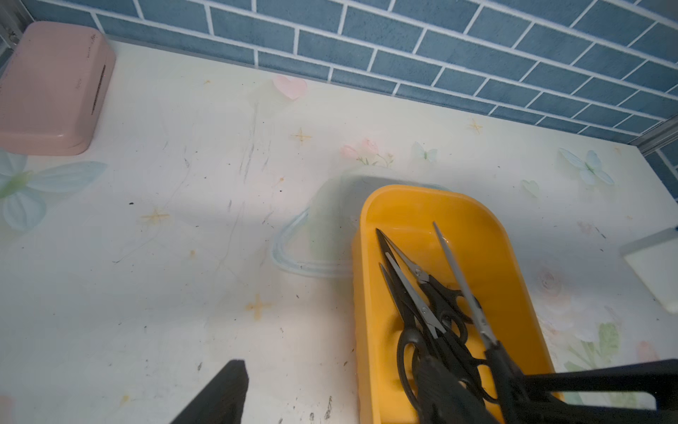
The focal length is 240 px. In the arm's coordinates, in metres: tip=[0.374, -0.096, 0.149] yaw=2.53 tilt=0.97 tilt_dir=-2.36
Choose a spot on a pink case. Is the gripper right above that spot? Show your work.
Pink case: at (55, 80)
Spot straight below the gripper: (294, 356)
Error right in the picture ≈ -0.275 m
Error up in the picture ≈ 0.247 m
Picture right, in the arm's axes = (cos(yaw), sin(yaw)) = (cos(2.53), sin(2.53)) = (-0.819, 0.574)
Picture up, in the arm's axes = (-sin(yaw), cos(yaw)) = (-0.574, -0.819)
Move = error right × picture right + error up × picture up = -0.275 × (-0.819, 0.574) + 0.247 × (-0.574, -0.819) = (0.083, -0.360) m
New position = tip + move = (0.374, -0.096) + (0.083, -0.360) = (0.457, -0.456) m
Length of the move = √(0.083² + (-0.360)²) = 0.369 m
Lined up (within 0.02 m)? 0.369 ≥ 0.02, so no
